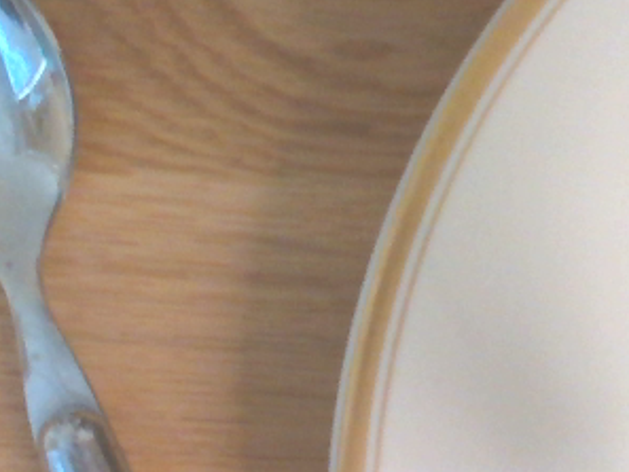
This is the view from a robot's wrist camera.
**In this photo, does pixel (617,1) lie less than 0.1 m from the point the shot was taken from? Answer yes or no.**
no

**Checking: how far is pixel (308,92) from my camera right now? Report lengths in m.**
Pixel (308,92) sits about 0.203 m away.

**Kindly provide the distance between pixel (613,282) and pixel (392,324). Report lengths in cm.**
roughly 3.2 cm

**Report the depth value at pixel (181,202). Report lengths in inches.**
I'd estimate 8.0 in.

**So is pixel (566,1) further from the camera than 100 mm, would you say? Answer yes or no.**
yes

